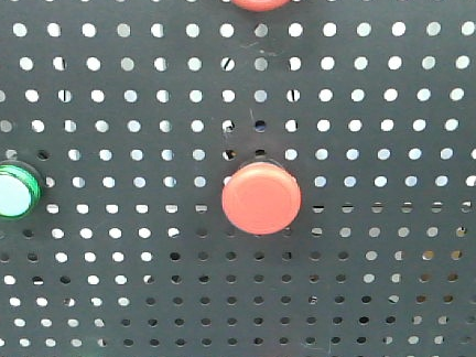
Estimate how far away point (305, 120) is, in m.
0.269
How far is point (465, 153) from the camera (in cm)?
27.9
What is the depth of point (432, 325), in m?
0.330
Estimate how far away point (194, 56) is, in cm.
25.6
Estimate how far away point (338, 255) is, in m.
0.303
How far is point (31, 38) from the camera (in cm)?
25.3
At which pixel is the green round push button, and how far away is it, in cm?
(9, 191), 27.3 cm
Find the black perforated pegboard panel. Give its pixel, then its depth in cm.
(108, 56), 25.5 cm
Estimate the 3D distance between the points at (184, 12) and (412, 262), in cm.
18.4
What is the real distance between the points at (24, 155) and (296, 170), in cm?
14.0
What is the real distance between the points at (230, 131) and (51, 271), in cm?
13.4
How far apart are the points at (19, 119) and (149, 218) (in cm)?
8.3
